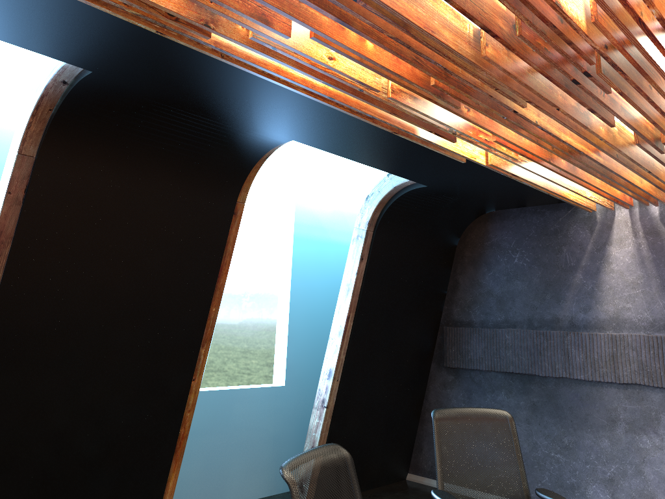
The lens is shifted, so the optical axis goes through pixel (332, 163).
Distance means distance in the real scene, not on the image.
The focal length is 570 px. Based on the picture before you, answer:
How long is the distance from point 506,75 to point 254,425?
4.60 metres

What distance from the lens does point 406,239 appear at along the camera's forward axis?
6.18 m

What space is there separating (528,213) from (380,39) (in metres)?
4.48

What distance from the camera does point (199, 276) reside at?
14.5ft

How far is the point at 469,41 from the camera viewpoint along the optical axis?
8.67ft

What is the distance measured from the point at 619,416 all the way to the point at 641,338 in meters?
0.76

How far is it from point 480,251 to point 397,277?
116cm

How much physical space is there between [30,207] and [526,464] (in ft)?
17.2

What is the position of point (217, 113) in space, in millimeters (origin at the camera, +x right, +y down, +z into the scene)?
(-765, -336, 3780)

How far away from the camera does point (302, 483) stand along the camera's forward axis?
2055 mm

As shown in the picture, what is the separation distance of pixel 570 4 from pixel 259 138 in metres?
2.51

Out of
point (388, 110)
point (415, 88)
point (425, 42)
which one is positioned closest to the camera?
point (425, 42)

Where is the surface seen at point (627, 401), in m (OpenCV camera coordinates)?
(2.74, 2.20, 5.28)

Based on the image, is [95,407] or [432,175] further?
[432,175]

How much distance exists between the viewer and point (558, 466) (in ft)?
18.3

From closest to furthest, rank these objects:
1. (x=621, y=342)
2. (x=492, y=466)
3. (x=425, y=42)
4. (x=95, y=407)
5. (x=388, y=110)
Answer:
(x=425, y=42) < (x=388, y=110) < (x=492, y=466) < (x=95, y=407) < (x=621, y=342)

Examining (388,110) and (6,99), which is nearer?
(388,110)

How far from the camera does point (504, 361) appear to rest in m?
6.14

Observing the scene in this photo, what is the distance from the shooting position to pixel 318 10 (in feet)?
7.38

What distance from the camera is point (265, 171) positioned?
6.47 metres

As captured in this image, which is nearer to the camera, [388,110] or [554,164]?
[388,110]

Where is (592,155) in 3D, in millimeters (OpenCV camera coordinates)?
(1850, -60, 4050)

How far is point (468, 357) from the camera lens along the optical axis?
6.44 metres
